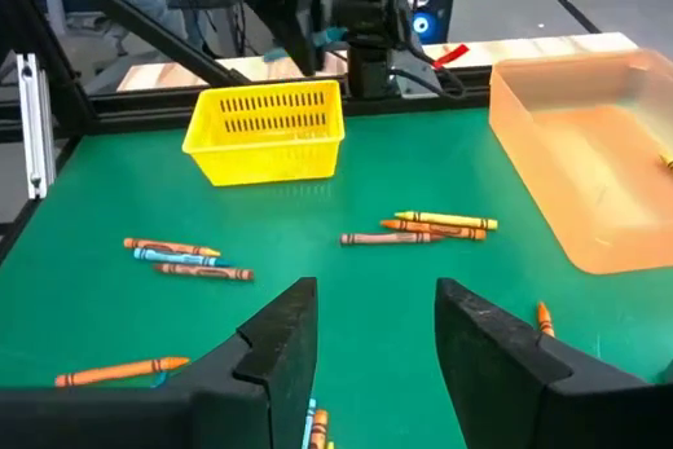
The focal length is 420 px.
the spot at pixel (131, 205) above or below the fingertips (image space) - Above.
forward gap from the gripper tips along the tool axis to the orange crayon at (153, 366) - 153 mm.
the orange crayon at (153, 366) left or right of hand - Left.
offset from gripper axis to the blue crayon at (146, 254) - Left 187 mm and down 97 mm.
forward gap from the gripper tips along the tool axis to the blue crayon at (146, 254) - 246 mm.
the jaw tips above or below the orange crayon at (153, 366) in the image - Above.
